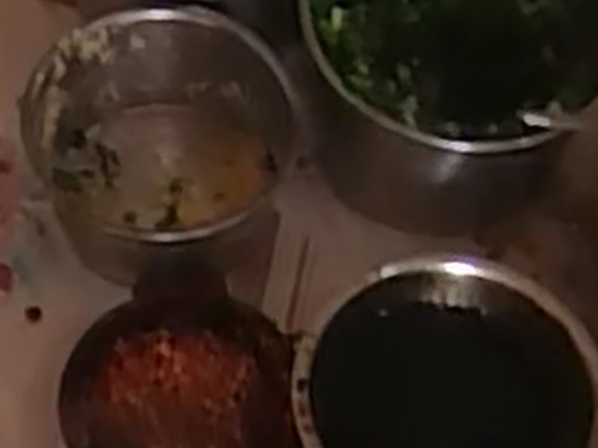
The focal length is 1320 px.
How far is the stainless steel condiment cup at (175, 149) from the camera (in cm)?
66.4
